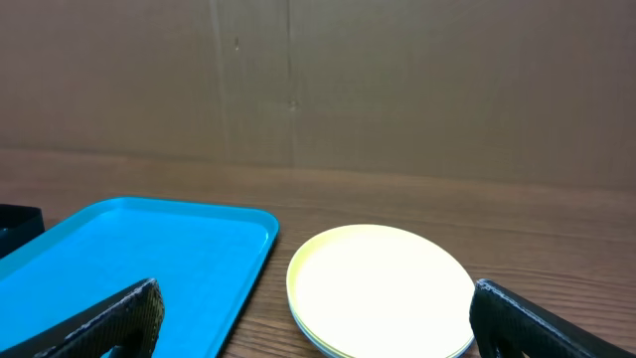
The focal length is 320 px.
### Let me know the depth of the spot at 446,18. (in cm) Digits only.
49.8

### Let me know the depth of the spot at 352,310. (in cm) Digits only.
30.4

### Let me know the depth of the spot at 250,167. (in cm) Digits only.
63.2

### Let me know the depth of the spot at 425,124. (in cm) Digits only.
56.9

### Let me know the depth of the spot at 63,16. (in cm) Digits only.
62.8

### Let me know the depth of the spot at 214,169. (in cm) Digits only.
62.8

